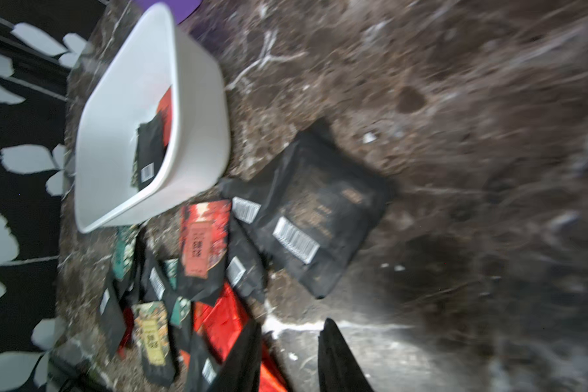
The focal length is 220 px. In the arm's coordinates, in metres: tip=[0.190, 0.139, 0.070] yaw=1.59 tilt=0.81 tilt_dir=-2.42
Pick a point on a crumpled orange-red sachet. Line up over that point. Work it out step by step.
Crumpled orange-red sachet: at (227, 326)
Going straight down, the gripper lands at: (341, 292)
Gap right in the image ~ -0.095 m
Gap up in the image ~ -0.036 m
Image right, in the arm's axes = (cos(yaw), sin(yaw)) = (cos(1.59), sin(1.59)) = (-0.019, 1.000)
Image up, in the arm's axes = (-sin(yaw), cos(yaw)) = (-1.000, -0.019)
Move = gap right * image right + gap up * image up = -0.095 * (-0.019, 1.000) + (-0.036) * (-1.000, -0.019) = (0.038, -0.094) m
New position = tip + move = (0.190, 0.139) + (0.038, -0.094) = (0.228, 0.045) m
Distance to move = sqrt(0.038**2 + (-0.094)**2) = 0.101 m
Already lined up (within 0.02 m)? 0.101 >= 0.02, so no
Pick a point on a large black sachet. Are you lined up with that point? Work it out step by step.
Large black sachet: at (319, 210)
Going straight down, the gripper lands at: (341, 292)
Gap right in the image ~ -0.012 m
Gap up in the image ~ 0.051 m
Image right, in the arm's axes = (cos(yaw), sin(yaw)) = (cos(1.59), sin(1.59)) = (-0.019, 1.000)
Image up, in the arm's axes = (-sin(yaw), cos(yaw)) = (-1.000, -0.019)
Move = gap right * image right + gap up * image up = -0.012 * (-0.019, 1.000) + 0.051 * (-1.000, -0.019) = (-0.051, -0.013) m
New position = tip + move = (0.190, 0.139) + (-0.051, -0.013) = (0.139, 0.126) m
Distance to move = sqrt((-0.051)**2 + (-0.013)**2) = 0.053 m
Lined up (within 0.02 m)? 0.053 >= 0.02, so no
